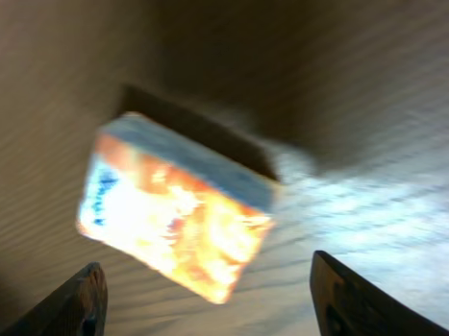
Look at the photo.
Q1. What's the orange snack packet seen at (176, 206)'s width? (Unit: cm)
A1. It measures about 7.4 cm.

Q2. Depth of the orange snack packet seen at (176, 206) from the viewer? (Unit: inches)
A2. About 4.7 in.

